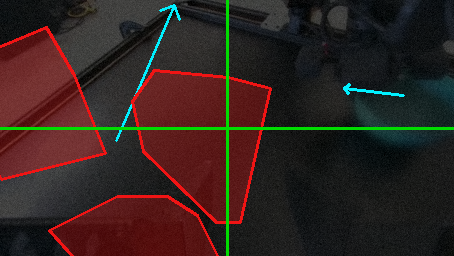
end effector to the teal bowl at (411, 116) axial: 27.7 cm
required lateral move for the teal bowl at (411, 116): Right
